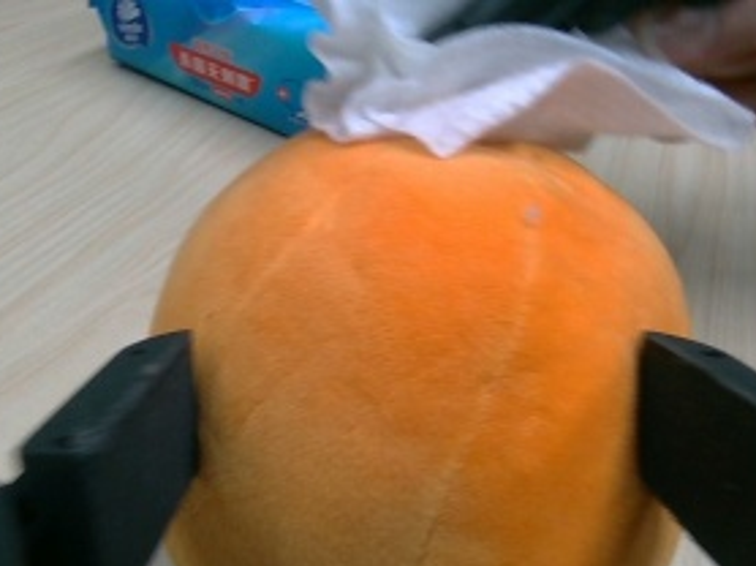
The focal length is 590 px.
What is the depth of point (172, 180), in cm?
27.1
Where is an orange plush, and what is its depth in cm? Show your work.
Position in the image: (414, 295)
Opposite edges: (199, 393), (634, 393)
Span in pixels = 634 - 199 = 435 px
Physical span ≈ 6.5 cm
Depth = focal length * physical span / span in pixels = 590 * 6.5 / 435 = 8.8 cm
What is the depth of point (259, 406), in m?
0.08
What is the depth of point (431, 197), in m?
0.09
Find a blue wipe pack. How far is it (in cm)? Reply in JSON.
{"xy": [224, 47], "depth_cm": 29.0}
